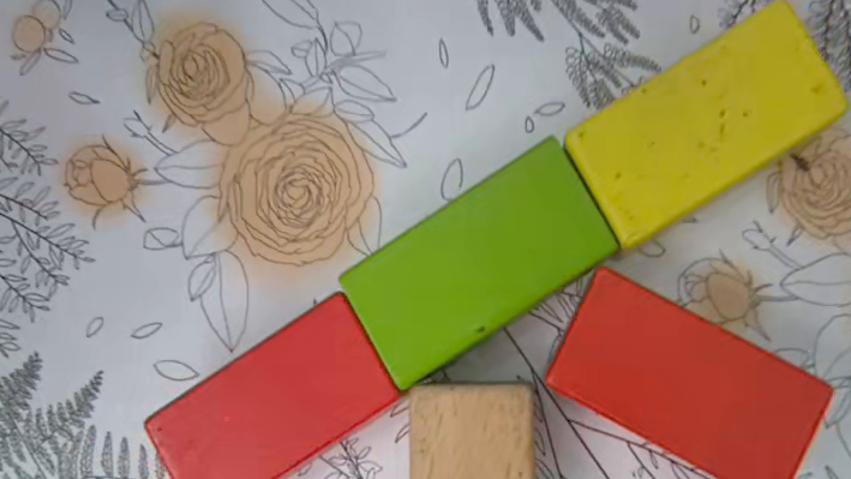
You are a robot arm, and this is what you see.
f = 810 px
Operator: How far should the jaws open to grab the red arm block near (694, 388)?
Robot: Measured across, the red arm block near (694, 388) comes to 2.9 cm.
Operator: How wide is the green block near (517, 238), so I know how far to open the claw?
Robot: The real width of the green block near (517, 238) is roughly 2.9 cm.
Operator: dist the plain tan wooden brick near (469, 423) to the green block near (517, 238)?
Robot: A straight line from the plain tan wooden brick near (469, 423) to the green block near (517, 238) would be 4.2 cm long.
Operator: camera to the plain tan wooden brick distance pls
Robot: The plain tan wooden brick has a depth from the camera of 18.8 cm.
Operator: For this image, determine the depth of the red arm block near (694, 388).
Robot: The estimated depth of the red arm block near (694, 388) from the camera is 18.4 cm.
Operator: Report the longest visible dimension of the green block near (517, 238).
Robot: Measured along its longest side, the green block near (517, 238) is about 6.0 cm.
Operator: Please tell me how long the red arm block near (694, 388) is.
Robot: Lengthwise, the red arm block near (694, 388) comes in at around 5.9 cm.
